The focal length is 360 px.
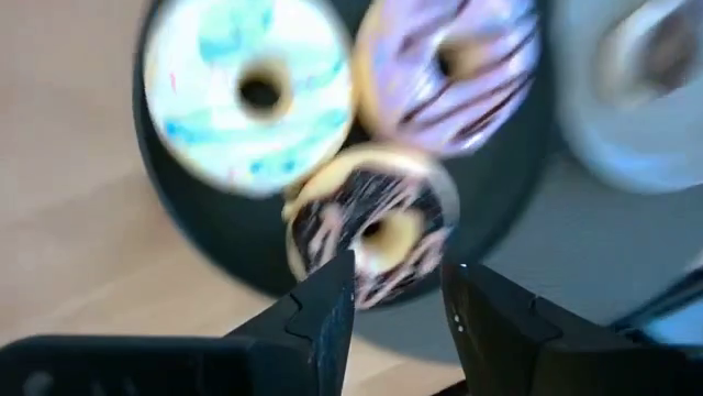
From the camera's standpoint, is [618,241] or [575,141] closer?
[575,141]

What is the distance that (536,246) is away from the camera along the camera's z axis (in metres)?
0.255

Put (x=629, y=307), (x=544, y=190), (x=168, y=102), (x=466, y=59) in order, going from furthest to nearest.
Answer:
(x=629, y=307), (x=544, y=190), (x=466, y=59), (x=168, y=102)

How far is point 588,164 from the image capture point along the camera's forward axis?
23.3cm

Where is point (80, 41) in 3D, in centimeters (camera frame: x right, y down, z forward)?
(-12.2, -7.1, 15.7)

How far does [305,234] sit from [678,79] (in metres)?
0.227

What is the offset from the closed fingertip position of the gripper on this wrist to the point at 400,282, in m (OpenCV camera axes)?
(0.014, 0.023, 0.079)

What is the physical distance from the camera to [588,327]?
6.1 centimetres

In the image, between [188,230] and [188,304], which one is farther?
[188,304]

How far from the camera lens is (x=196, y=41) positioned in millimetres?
128

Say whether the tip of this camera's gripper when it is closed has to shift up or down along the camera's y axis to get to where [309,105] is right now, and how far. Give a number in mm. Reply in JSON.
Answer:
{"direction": "up", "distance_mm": 58}

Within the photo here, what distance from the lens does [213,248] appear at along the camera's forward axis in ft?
0.593

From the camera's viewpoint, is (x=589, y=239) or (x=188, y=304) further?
(x=589, y=239)

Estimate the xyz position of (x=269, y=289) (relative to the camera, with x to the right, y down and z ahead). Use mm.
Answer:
(-47, 48, 195)

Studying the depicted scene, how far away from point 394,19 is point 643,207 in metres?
0.238

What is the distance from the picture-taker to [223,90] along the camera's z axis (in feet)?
0.437

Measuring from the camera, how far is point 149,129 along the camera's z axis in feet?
0.544

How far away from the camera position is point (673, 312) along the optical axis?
0.957 feet

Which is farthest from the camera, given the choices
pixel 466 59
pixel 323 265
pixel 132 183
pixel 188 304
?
pixel 188 304

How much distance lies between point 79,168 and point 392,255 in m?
0.162

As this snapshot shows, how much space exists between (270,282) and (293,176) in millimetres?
73

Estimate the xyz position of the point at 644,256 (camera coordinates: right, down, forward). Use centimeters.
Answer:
(23.0, 4.4, 27.9)

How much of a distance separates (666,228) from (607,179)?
0.295 feet

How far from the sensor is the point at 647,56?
0.637ft

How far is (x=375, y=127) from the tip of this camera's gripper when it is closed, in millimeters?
75

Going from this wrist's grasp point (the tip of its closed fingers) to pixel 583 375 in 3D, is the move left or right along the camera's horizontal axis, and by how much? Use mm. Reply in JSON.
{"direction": "right", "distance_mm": 19}

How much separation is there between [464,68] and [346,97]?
58 millimetres
